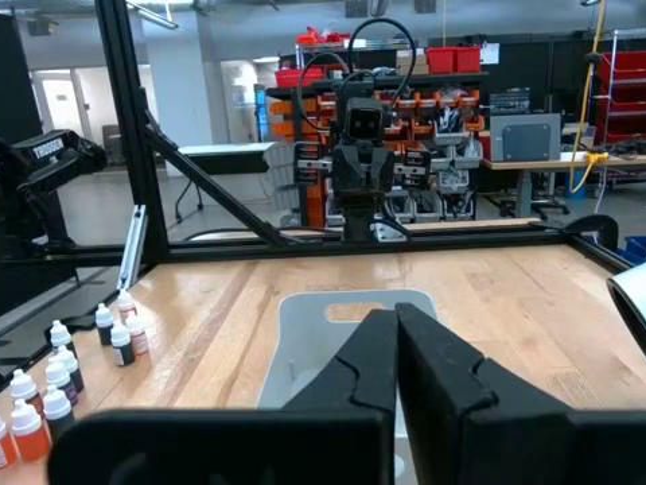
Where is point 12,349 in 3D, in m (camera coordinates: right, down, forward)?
(-1.513, 0.524, 2.234)

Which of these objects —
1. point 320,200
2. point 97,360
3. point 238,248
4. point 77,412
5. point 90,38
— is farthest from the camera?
point 90,38

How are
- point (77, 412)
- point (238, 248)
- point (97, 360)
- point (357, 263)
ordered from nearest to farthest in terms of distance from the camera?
point (77, 412) → point (97, 360) → point (357, 263) → point (238, 248)

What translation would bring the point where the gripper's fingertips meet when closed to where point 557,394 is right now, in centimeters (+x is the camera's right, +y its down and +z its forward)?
(18.6, 11.2, 25.7)

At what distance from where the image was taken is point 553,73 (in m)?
3.78

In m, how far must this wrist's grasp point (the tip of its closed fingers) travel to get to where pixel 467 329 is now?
0.41

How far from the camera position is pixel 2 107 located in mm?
2494

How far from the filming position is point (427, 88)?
7.230ft

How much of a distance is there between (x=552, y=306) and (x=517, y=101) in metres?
3.35

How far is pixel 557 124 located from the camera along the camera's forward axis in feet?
6.95

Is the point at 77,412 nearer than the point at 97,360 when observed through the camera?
Yes

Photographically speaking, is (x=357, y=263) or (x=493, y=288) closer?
(x=493, y=288)

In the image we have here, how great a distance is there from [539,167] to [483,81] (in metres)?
0.51

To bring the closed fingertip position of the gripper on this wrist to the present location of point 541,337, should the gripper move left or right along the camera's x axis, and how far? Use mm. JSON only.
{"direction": "right", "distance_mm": 218}

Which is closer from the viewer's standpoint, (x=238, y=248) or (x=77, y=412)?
(x=77, y=412)

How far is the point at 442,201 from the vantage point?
89.73 inches

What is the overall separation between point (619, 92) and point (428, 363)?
4.39 meters

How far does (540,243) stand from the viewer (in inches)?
29.22

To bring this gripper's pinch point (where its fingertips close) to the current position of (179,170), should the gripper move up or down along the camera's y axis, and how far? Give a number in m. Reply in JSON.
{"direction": "up", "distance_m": 0.139}

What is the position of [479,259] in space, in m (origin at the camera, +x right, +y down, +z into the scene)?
(0.256, 0.027, 0.699)

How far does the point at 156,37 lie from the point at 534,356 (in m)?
5.27

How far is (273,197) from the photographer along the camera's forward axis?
9.330 feet

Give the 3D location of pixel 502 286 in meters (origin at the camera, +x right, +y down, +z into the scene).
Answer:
(0.250, 0.061, 0.592)

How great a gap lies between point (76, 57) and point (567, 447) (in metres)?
5.24

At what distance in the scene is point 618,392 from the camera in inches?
14.15

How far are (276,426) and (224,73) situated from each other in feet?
17.08

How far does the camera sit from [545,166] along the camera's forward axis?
2117mm
